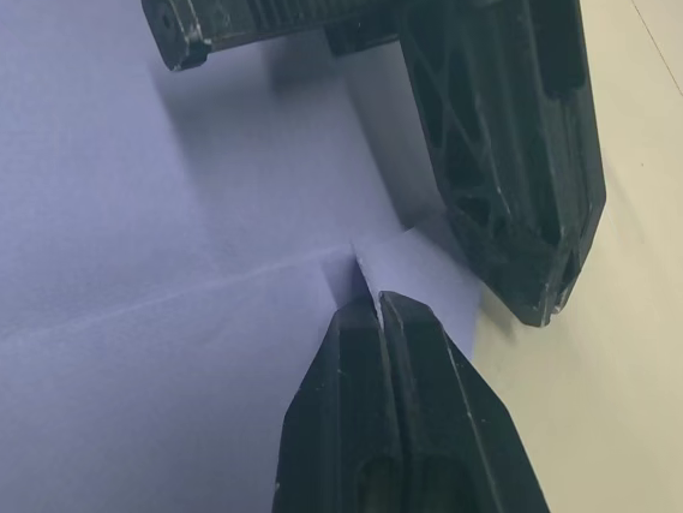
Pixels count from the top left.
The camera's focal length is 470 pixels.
(1) Less than 0.18m from the camera: is that where the point at (151,302) is? Answer yes or no.
Solution: Yes.
(2) For this image, determine the depth of the point at (163,490).
Solution: Roughly 0.076m.
(3) Find the depth of the point at (24,483).
Solution: Roughly 0.069m.
(4) From the camera's point of view, is the point at (202,350) more than 0.04m away? Answer yes or no.
Solution: Yes.
(5) What's the camera depth reading for the point at (100,93)?
Solution: Roughly 0.088m.
